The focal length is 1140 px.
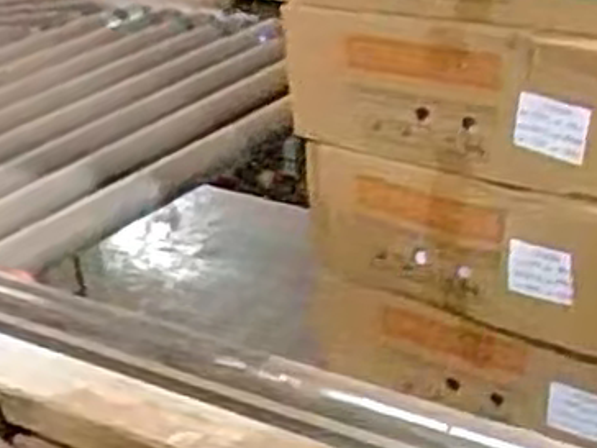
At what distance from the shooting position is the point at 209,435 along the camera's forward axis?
518 millimetres

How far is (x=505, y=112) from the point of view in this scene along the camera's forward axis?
1.182m

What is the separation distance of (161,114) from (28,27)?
0.616 metres

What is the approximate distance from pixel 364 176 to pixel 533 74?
0.283 meters

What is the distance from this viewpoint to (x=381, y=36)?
4.156 ft

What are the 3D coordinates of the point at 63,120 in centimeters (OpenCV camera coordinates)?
(-36.1, -15.9, 178.2)

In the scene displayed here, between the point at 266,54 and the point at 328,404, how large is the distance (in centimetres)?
129.1

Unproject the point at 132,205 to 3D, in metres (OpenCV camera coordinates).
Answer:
(-0.210, -0.023, 1.459)

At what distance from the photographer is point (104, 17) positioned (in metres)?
2.073

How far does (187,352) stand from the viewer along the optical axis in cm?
50.2

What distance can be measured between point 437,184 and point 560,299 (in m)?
0.189

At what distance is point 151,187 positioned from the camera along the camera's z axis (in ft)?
4.717

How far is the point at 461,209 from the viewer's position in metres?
1.272

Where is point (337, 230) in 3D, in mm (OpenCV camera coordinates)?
(49, 8, 1445)

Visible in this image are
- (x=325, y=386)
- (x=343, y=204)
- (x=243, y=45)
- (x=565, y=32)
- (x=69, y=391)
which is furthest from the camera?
(x=243, y=45)

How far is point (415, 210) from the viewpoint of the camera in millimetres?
1324

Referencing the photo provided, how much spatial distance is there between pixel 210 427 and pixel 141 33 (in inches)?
59.35

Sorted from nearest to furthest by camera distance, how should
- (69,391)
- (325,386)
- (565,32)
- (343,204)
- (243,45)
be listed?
(325,386)
(69,391)
(565,32)
(343,204)
(243,45)

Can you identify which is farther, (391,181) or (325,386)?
(391,181)

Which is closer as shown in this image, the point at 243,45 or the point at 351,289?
the point at 351,289

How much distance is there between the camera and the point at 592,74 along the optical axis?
1.098 m

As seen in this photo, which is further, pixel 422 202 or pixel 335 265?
pixel 335 265

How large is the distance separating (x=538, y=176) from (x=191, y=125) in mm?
549
